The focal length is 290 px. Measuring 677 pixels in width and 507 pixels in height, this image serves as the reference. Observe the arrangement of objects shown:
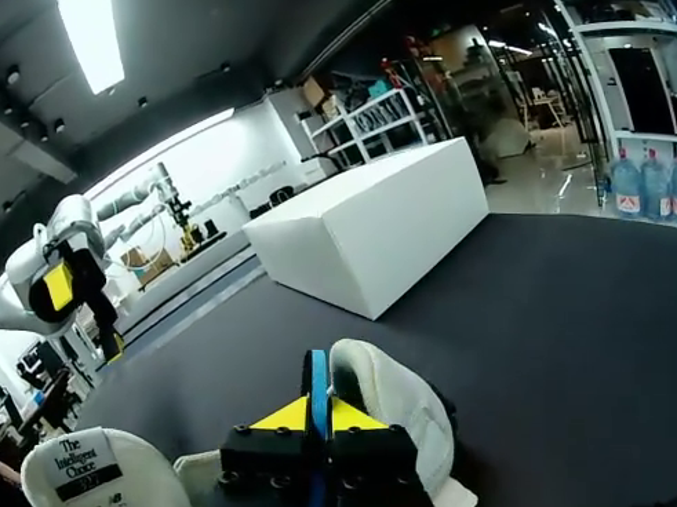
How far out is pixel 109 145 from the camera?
10.919 ft

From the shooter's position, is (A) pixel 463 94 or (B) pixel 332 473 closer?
(B) pixel 332 473

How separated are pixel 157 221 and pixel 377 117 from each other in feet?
11.127

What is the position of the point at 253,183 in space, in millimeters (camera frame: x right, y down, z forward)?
(-1241, -1055, 4081)

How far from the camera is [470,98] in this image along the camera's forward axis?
4.251 meters

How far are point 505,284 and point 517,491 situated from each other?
8.81 inches

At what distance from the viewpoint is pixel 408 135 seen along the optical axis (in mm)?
3681

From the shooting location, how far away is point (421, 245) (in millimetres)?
365

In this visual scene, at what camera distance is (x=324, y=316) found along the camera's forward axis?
1.311 feet

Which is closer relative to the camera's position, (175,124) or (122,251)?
(122,251)

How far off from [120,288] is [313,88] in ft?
14.377

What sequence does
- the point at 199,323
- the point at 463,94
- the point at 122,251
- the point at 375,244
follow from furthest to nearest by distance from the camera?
1. the point at 463,94
2. the point at 122,251
3. the point at 199,323
4. the point at 375,244

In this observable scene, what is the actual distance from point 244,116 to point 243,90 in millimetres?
517

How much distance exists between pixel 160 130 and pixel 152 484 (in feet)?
16.573

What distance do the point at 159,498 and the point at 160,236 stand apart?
4475mm

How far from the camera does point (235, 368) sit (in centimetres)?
37.0

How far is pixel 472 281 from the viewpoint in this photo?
12.51 inches

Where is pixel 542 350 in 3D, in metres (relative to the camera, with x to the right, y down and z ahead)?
(0.170, 0.072, 0.185)

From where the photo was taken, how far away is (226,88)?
4166 mm

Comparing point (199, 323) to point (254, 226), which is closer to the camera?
point (254, 226)

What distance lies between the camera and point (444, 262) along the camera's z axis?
1.268 ft

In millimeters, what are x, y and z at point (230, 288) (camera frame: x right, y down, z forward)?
(-308, 96, 786)

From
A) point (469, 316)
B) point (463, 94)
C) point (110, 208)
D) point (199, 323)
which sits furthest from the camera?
point (463, 94)
